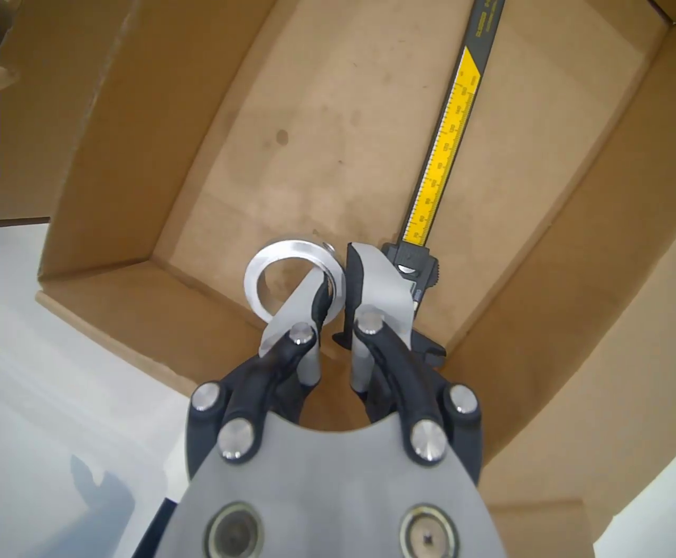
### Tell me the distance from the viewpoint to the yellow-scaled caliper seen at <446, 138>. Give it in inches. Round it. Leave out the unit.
5

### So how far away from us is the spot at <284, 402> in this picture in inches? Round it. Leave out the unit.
3

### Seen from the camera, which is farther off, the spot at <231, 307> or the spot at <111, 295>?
spot at <231, 307>

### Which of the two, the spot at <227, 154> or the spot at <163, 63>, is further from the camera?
spot at <227, 154>

